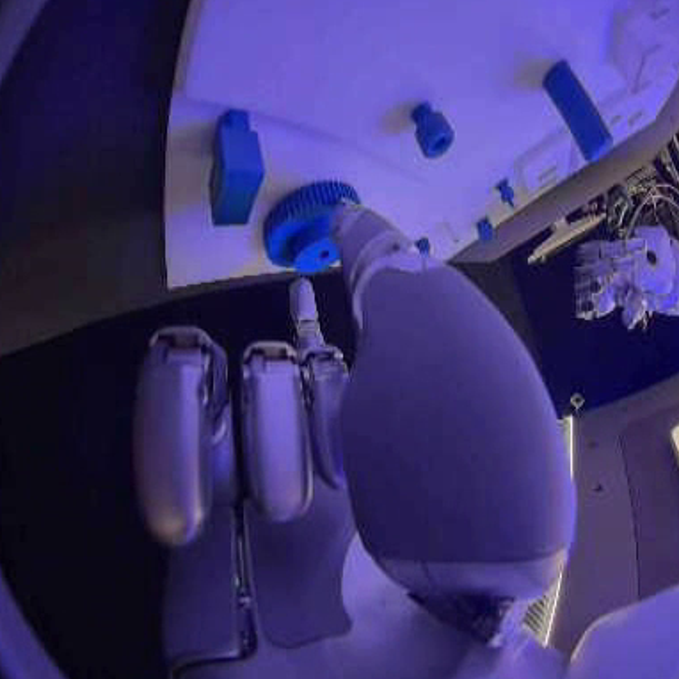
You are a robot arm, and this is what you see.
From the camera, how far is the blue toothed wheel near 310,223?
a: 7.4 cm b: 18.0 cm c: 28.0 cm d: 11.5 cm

d

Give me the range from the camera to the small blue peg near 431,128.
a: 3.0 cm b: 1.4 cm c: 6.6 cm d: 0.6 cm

c

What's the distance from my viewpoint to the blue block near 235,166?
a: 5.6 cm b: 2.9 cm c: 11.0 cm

a

